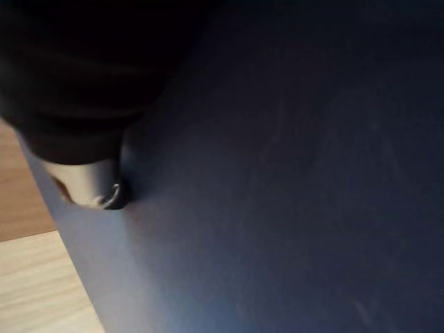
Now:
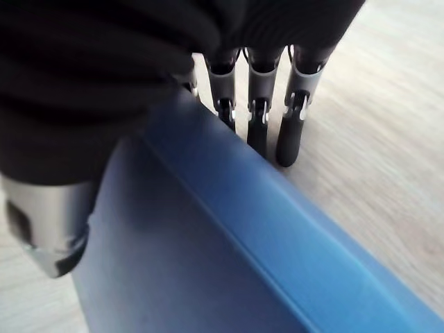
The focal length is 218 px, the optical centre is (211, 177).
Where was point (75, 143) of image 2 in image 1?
on the gripper
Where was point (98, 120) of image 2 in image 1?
on the gripper
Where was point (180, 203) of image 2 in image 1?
moved
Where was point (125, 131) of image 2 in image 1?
on the gripper
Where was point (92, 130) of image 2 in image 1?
on the gripper
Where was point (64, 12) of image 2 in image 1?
on the gripper
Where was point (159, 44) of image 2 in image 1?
on the gripper
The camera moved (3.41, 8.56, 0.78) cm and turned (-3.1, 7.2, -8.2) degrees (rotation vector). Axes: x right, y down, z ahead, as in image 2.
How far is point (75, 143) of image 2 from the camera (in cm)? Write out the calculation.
Same point in image 1: it moves with the camera, so can't triangulate
Estimated depth ≈ 5.8 cm
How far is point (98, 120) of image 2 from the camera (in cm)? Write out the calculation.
Same point in image 1: it moves with the camera, so can't triangulate
Estimated depth ≈ 5.7 cm
